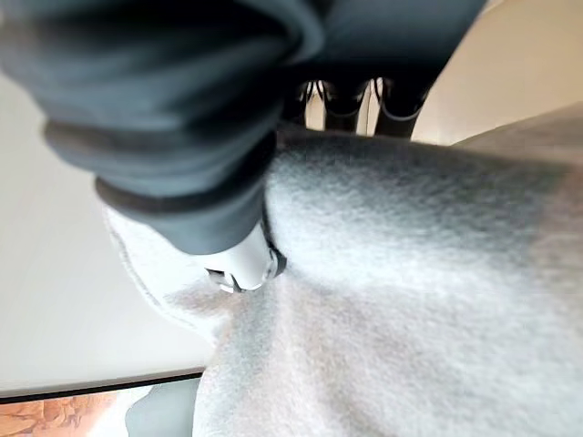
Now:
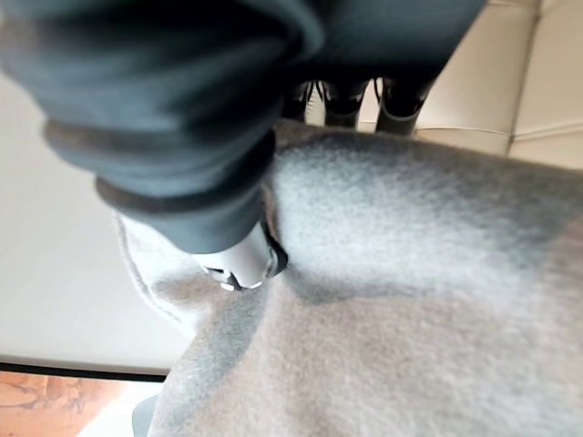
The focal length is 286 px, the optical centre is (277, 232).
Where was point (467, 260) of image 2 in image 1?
moved
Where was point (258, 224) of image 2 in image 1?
on the gripper
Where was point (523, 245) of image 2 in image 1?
moved
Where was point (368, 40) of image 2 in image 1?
on the gripper
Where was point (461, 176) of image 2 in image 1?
moved
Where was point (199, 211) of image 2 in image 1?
on the gripper
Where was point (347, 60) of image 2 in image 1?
on the gripper
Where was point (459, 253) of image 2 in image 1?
moved
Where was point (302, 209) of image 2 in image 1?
moved
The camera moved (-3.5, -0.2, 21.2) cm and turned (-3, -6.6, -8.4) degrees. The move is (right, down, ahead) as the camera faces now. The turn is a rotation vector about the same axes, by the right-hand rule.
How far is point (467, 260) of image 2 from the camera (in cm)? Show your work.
Same point in image 1: it moved, so can't triangulate
Estimated depth ≈ 7.9 cm
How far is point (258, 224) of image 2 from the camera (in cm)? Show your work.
Same point in image 1: it moves with the camera, so can't triangulate
Estimated depth ≈ 9.3 cm
